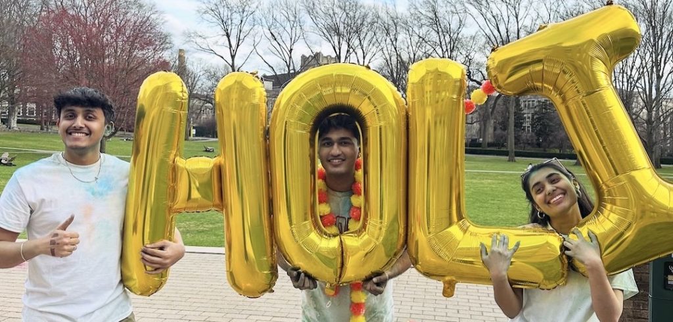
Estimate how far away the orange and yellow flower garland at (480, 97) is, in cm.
208.6
